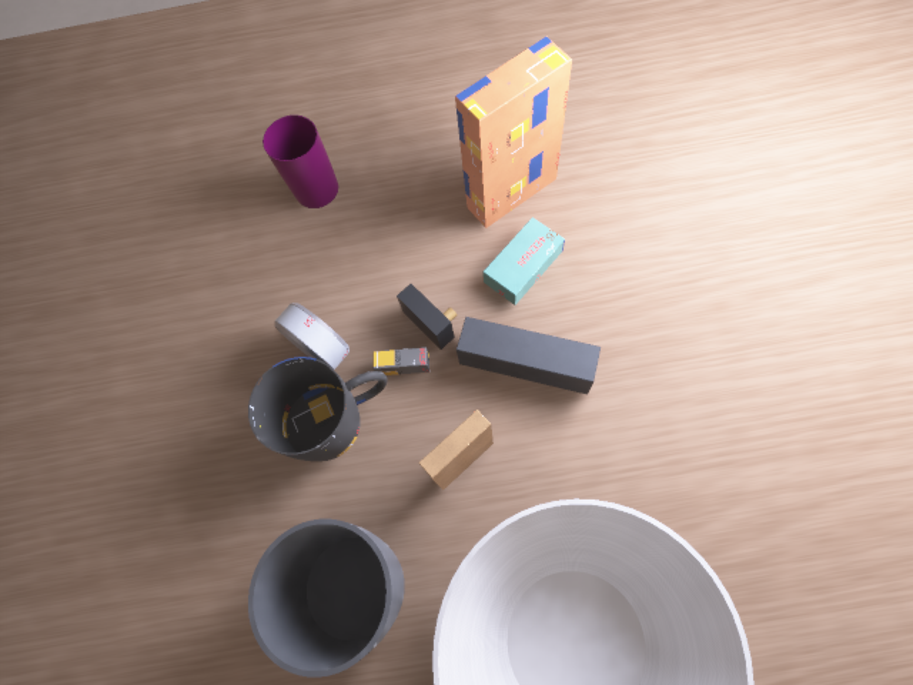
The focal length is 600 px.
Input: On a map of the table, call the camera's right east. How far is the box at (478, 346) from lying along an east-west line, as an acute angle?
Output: 15°
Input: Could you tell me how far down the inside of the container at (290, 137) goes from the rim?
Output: 0.095 metres
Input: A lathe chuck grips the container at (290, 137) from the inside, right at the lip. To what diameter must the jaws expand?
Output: 0.063 metres
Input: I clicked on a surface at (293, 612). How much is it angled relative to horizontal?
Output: 85°
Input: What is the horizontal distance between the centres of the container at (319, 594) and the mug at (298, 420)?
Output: 0.179 metres
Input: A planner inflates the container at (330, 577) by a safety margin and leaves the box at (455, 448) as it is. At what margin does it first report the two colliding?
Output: 0.073 metres
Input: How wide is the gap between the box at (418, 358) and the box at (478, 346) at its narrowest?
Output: 0.035 metres
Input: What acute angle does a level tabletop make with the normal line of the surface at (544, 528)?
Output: 29°
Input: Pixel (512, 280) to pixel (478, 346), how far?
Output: 0.098 metres
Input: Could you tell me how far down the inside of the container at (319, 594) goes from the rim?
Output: 0.119 metres
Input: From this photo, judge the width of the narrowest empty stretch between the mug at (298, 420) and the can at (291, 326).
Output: 0.006 metres
